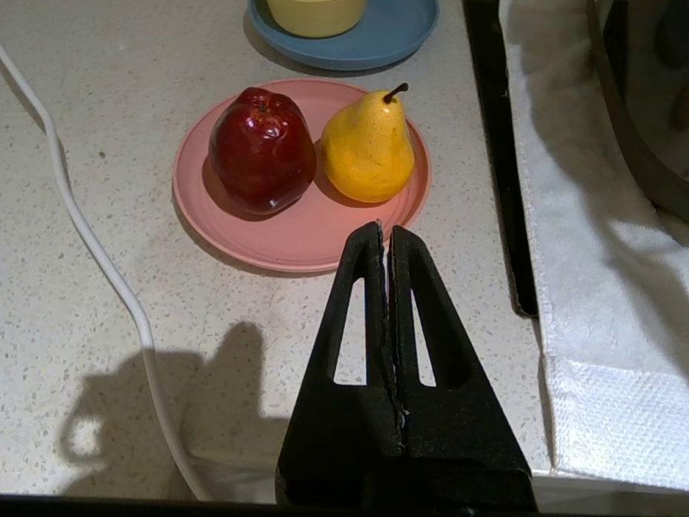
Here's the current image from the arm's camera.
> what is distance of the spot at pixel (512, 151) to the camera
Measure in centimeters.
39.2 cm
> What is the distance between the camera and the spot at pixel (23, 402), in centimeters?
26.7 cm
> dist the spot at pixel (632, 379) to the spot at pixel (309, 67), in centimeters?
35.8 cm
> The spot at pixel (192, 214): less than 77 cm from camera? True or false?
True
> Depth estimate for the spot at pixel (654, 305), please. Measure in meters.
0.320 m
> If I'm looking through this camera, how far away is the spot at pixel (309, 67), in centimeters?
44.2 cm
